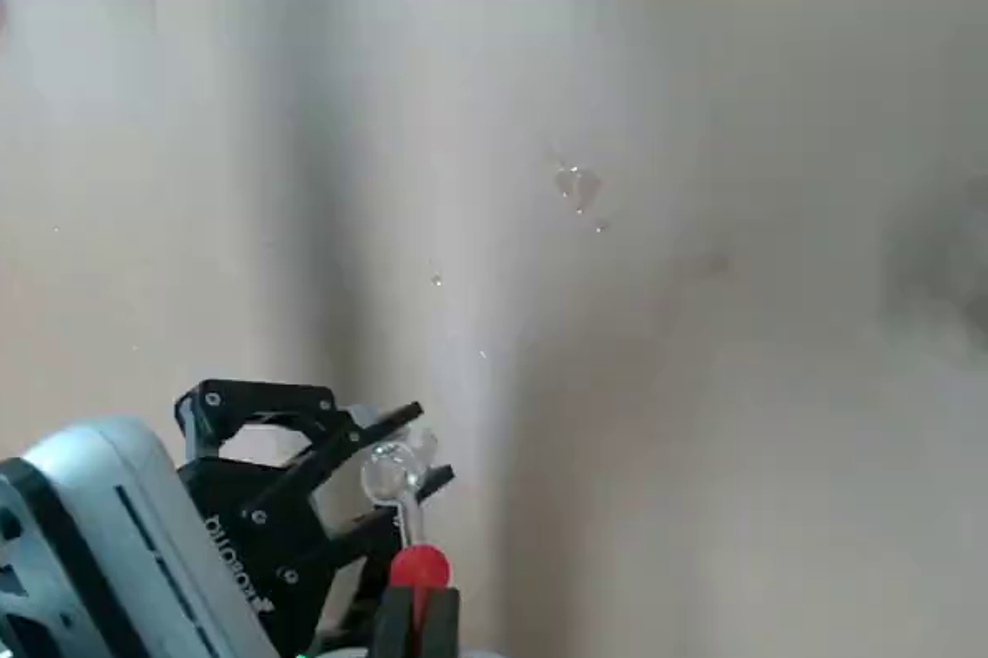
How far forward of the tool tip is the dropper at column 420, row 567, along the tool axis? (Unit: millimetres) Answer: 9 millimetres
